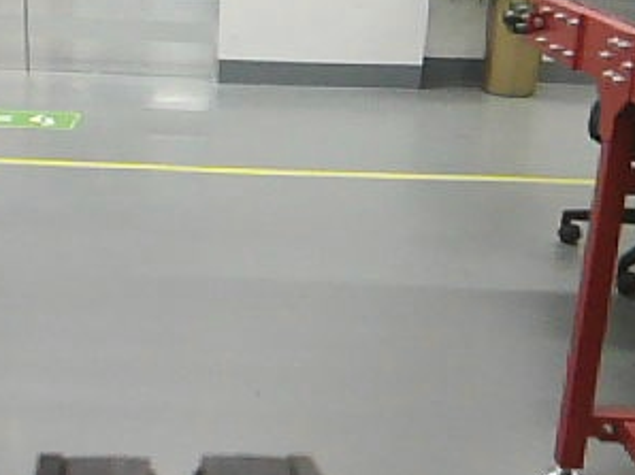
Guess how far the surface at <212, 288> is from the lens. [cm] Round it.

256cm

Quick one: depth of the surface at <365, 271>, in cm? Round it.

273cm

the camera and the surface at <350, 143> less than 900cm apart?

yes

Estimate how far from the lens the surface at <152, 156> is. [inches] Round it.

143in

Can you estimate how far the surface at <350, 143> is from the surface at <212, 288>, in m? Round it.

1.49m

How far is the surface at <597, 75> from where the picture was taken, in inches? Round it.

70in

